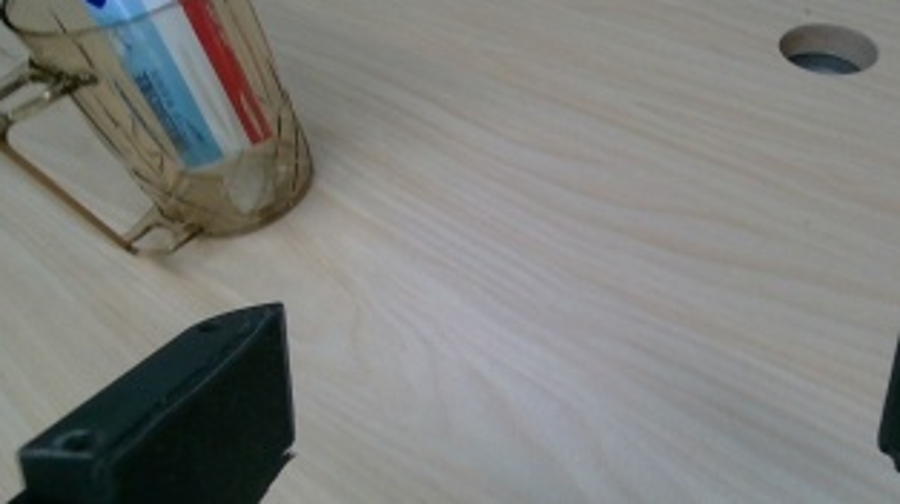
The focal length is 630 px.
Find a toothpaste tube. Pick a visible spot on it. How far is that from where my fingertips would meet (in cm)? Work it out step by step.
Where the fingertips would meet: pixel (572, 313), depth ~ 11.2 cm
Toothpaste tube: pixel (193, 115), depth ~ 23.0 cm
Ahead = object depth - fingertip depth = 23.0 - 11.2 = 11.8 cm
Right of the fingertips ~ -13.1 cm
Down from the fingertips ~ -6.6 cm
Distance = sqrt(ahead**2 + right**2 + down**2) = sqrt(11.8**2 + (-13.1)**2 + (-6.6)**2) = 18.8 cm
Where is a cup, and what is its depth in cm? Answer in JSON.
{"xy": [222, 196], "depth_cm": 25.8}
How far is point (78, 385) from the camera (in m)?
0.232
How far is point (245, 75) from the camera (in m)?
0.237
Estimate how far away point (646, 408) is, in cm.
20.8
